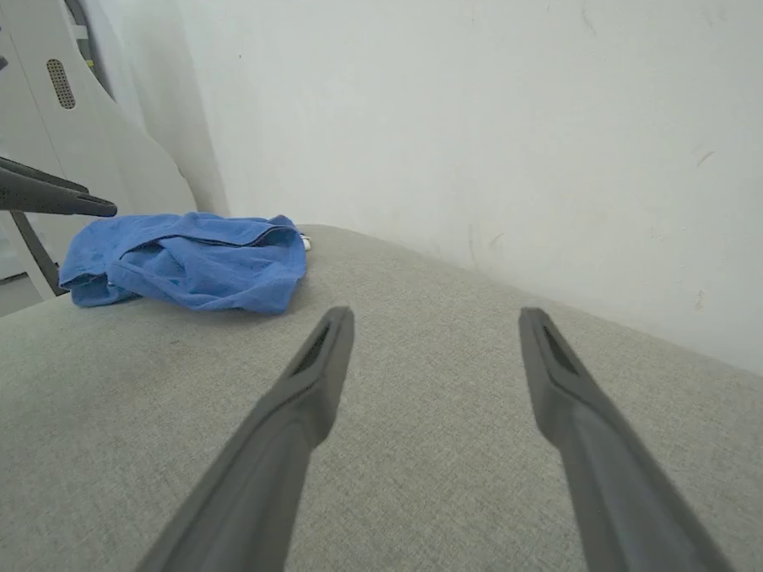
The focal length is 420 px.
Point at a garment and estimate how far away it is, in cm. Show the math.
Position in the image: (188, 261)
Opposite edges: (66, 257), (305, 265)
Apparent size = sqrt((305 - 66)^2 + (265 - 257)^2) = 239 px
Actual size ≈ 20.7 cm
Depth = focal length * actual size / apparent size = 420 * 20.7 / 239 = 36.4 cm
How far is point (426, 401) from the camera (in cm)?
24.0
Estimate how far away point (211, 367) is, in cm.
27.0
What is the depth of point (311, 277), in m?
0.392
